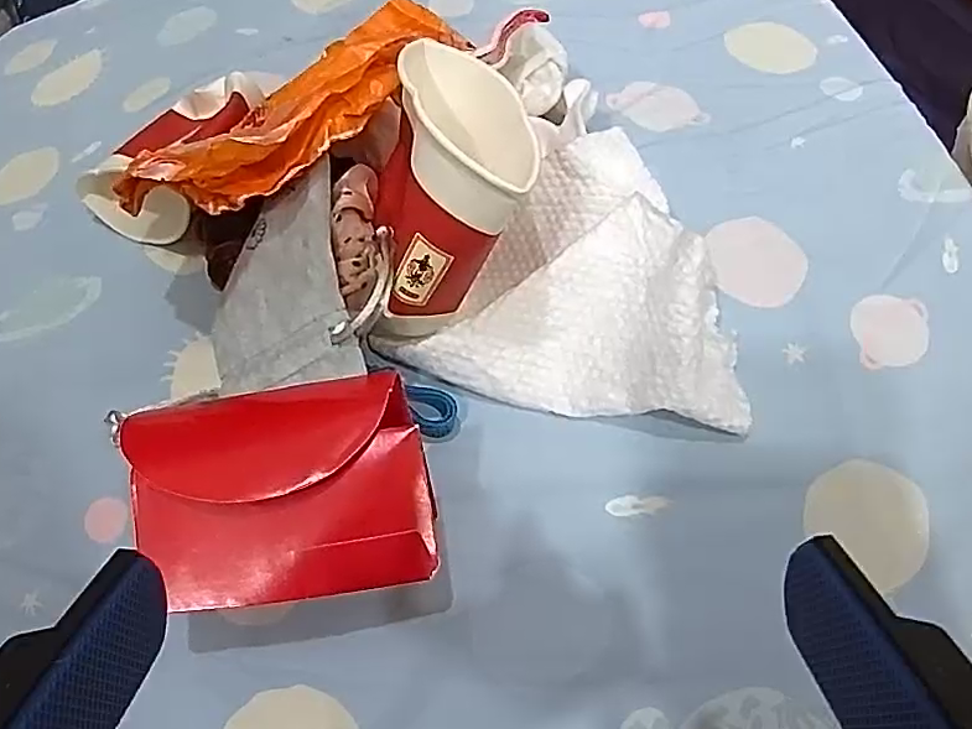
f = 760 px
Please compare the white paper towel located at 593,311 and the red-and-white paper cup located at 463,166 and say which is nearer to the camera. red-and-white paper cup
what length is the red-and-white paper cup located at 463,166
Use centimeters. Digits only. 9.7
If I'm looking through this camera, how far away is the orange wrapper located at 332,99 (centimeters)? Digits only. 25.6
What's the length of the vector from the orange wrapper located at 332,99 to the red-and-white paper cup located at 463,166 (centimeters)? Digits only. 7.0
